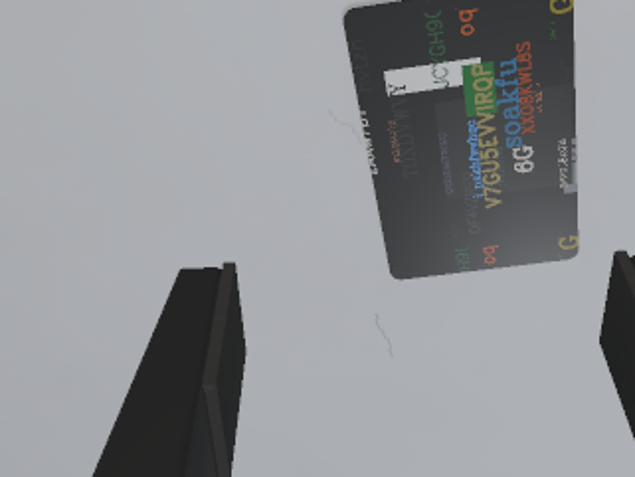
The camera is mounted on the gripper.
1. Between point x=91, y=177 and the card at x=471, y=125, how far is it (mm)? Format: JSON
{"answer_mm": 102}
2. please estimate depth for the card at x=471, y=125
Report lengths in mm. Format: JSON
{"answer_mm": 226}
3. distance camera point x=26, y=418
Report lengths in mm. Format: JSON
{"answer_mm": 306}
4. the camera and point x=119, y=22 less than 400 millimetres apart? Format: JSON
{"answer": true}
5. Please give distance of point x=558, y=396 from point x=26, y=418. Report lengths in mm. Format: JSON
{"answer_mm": 177}
